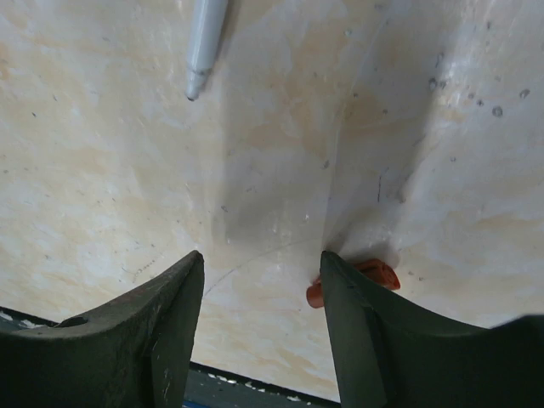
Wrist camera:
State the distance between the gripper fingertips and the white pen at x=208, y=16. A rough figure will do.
4 inches
